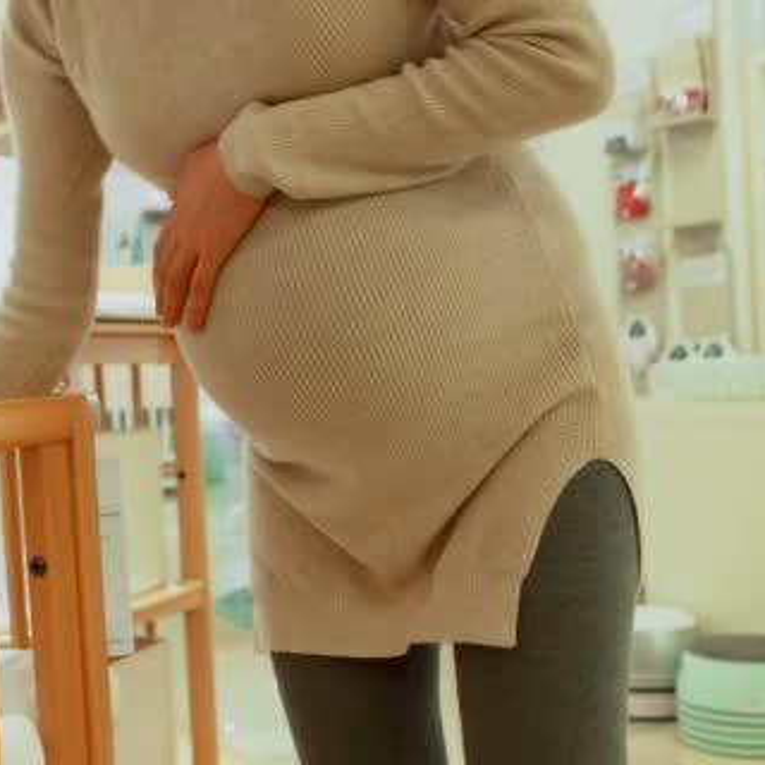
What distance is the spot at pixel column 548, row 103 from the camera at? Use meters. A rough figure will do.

1.45 meters

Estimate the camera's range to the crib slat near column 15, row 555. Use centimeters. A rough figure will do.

197 centimeters

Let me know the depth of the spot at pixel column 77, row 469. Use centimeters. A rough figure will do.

161 centimeters

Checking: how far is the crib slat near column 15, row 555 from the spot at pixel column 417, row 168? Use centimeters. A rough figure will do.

68 centimeters

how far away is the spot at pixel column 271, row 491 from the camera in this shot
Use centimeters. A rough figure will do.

165 centimeters

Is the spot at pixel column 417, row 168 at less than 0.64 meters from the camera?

no

